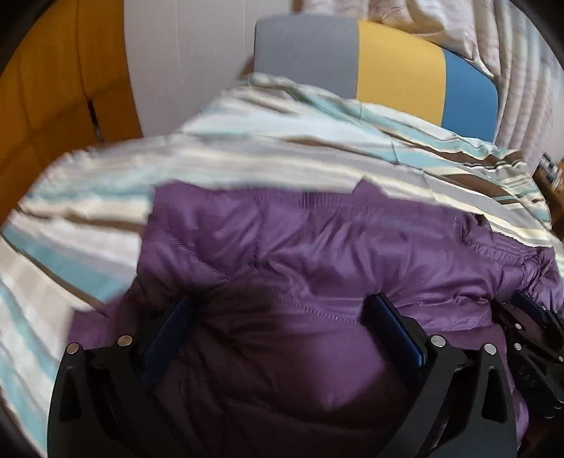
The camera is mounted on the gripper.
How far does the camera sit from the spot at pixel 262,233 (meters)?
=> 0.117 m.
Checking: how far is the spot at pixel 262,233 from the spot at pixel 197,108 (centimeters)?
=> 130.9 cm.
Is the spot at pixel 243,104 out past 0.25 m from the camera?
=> Yes.
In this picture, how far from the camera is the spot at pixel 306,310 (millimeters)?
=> 101 mm.
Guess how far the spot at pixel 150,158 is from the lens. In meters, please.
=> 0.268 m.
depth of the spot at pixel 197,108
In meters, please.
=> 1.062 m.
